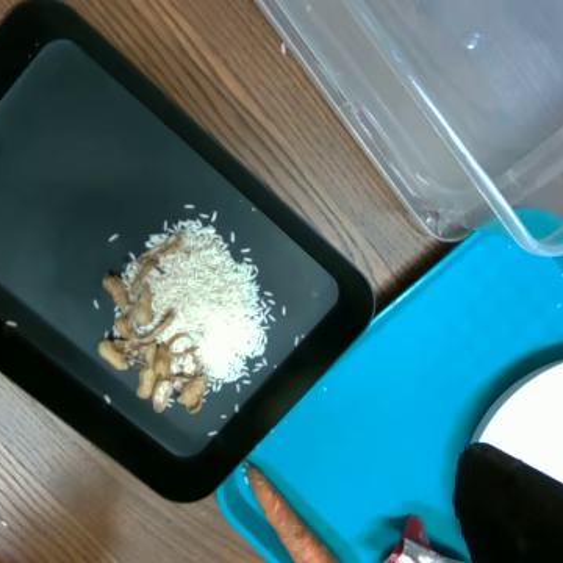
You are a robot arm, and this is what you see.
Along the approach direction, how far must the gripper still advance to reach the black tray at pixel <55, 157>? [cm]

25.1

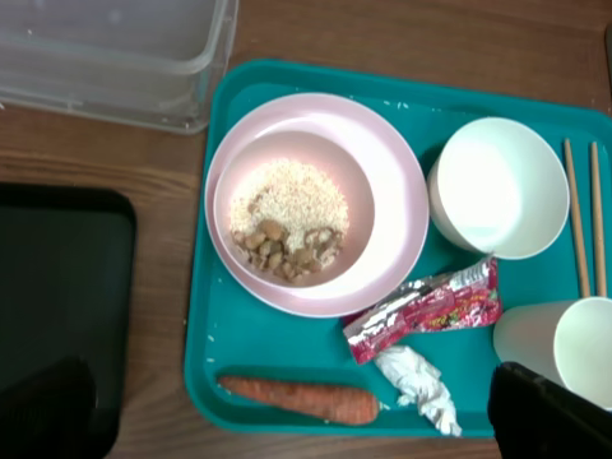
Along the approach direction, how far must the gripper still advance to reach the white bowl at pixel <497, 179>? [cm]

29.8

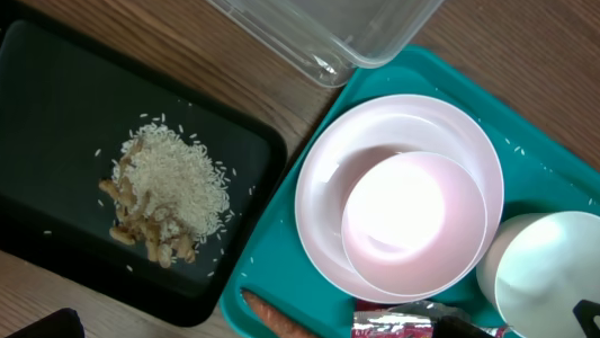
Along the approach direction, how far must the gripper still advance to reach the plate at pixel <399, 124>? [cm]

24.4

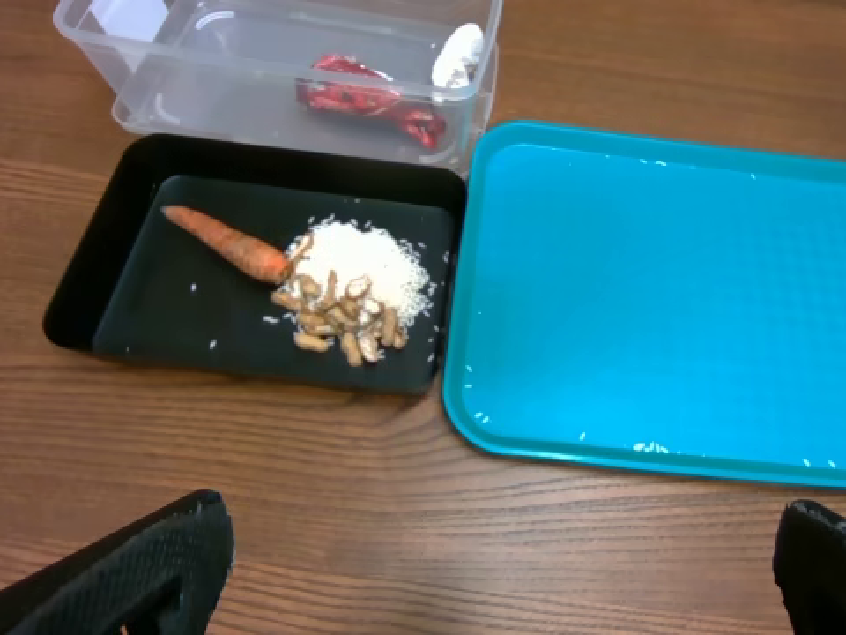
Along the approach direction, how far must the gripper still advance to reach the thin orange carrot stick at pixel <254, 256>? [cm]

32.9

